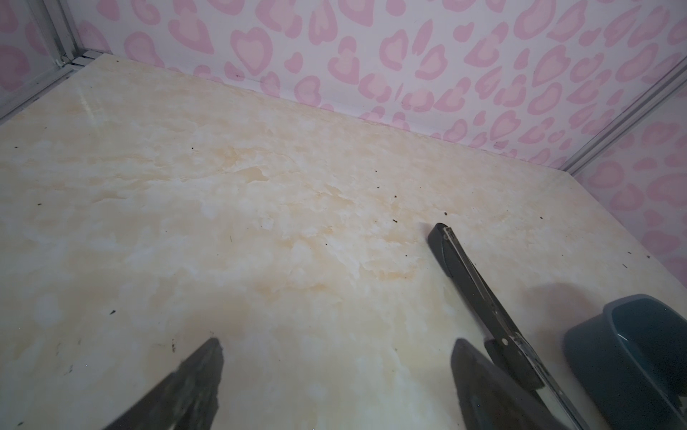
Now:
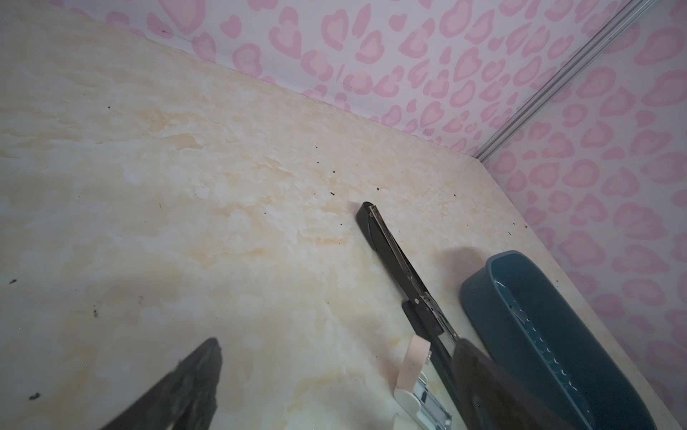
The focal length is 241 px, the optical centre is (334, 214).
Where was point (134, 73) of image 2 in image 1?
[213, 115]
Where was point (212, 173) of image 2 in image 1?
[277, 204]
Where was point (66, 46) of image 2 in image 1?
[163, 99]
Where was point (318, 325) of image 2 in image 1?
[386, 377]
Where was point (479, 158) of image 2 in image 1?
[568, 171]
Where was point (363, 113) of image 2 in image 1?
[422, 130]
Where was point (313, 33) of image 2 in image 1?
[371, 57]
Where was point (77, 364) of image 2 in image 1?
hidden
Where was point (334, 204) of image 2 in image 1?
[398, 232]
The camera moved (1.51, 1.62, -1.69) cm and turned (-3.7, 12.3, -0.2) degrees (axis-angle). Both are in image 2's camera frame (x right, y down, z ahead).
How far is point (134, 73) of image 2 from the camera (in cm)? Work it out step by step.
Same point in image 1: (213, 115)
Lens distortion: small, but non-square pixels can throw off triangulation
Depth by eye ≈ 33.8 cm
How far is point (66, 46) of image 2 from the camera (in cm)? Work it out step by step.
Same point in image 1: (163, 99)
Lens distortion: small, but non-square pixels can throw off triangulation
Depth by eye ≈ 31.1 cm
